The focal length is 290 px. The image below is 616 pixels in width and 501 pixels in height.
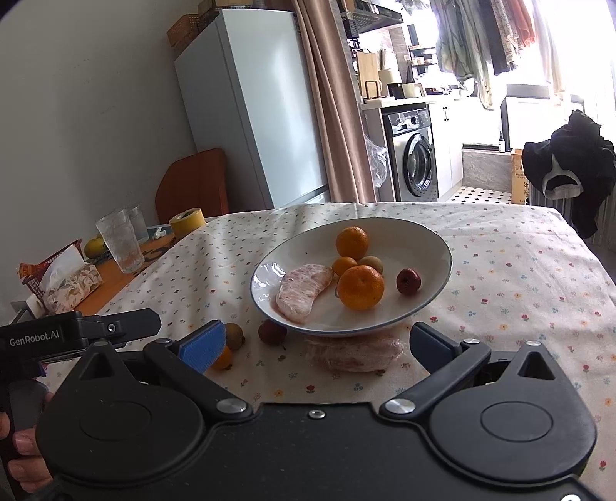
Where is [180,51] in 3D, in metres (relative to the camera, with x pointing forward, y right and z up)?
(1.014, -0.653, 0.978)

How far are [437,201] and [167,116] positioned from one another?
1902 millimetres

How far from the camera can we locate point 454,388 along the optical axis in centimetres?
6.4

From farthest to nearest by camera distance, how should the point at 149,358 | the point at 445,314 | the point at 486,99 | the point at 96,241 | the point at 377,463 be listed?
the point at 486,99, the point at 96,241, the point at 445,314, the point at 149,358, the point at 377,463

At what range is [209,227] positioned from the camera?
1.868 ft

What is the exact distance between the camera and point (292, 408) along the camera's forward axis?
0.187ft

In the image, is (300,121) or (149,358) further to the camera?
(300,121)

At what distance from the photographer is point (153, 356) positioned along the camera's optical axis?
7.4 centimetres

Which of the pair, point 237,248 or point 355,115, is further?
point 355,115

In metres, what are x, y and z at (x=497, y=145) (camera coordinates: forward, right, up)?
(2.092, 1.655, 0.987)

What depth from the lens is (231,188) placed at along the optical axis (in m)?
1.20

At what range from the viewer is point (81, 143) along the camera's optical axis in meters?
0.88

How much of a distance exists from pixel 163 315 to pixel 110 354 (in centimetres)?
29.9

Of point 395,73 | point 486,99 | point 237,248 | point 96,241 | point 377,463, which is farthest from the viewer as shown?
point 395,73

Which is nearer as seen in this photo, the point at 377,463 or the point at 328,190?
the point at 377,463

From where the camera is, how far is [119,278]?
1.613 feet

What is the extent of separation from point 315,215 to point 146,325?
0.37 m

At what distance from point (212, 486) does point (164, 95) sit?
5.045 feet

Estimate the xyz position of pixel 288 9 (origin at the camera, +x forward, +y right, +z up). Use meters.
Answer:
(0.941, -0.125, 1.102)

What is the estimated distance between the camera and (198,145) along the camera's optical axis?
4.151ft

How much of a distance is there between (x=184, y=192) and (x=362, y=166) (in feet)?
2.71

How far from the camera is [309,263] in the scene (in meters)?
0.35

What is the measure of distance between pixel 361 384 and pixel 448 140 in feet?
7.88
